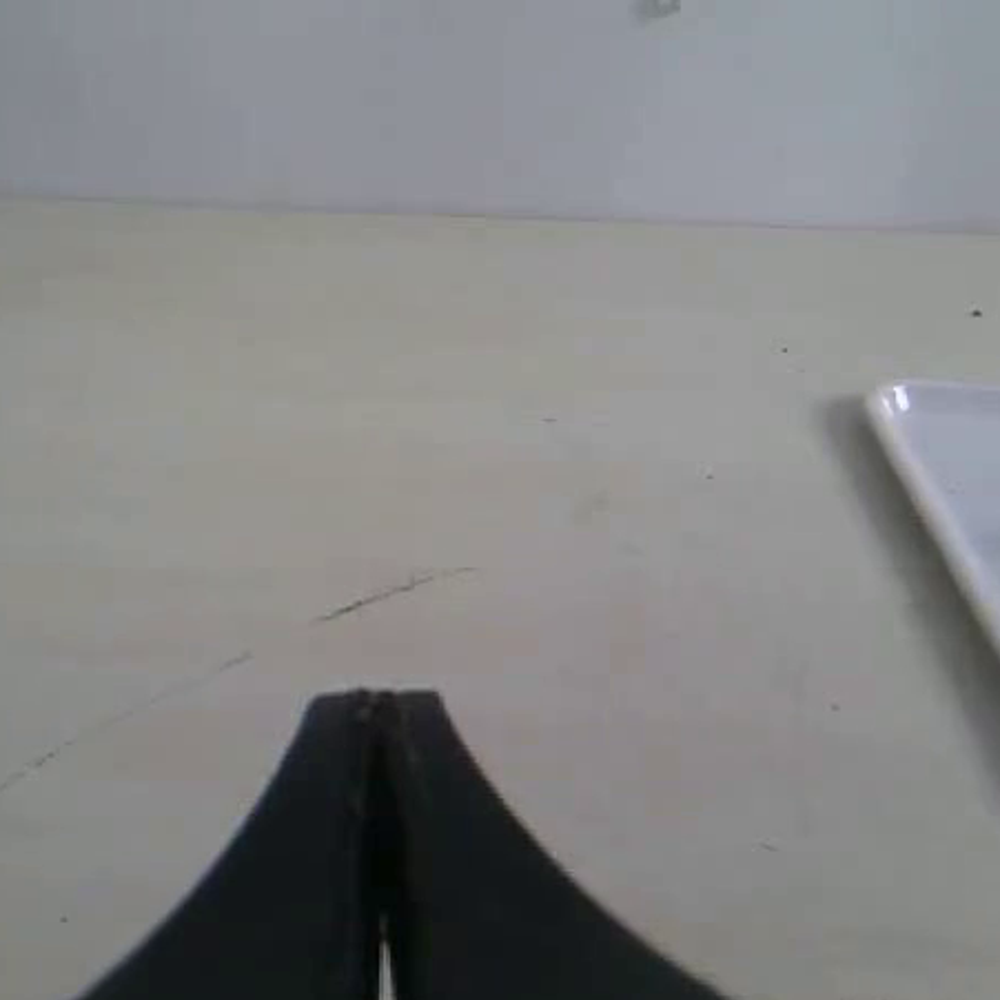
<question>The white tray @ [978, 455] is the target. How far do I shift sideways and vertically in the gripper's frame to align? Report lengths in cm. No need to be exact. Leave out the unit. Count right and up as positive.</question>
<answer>26, -8</answer>
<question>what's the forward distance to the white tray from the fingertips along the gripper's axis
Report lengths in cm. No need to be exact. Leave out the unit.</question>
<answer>34</answer>
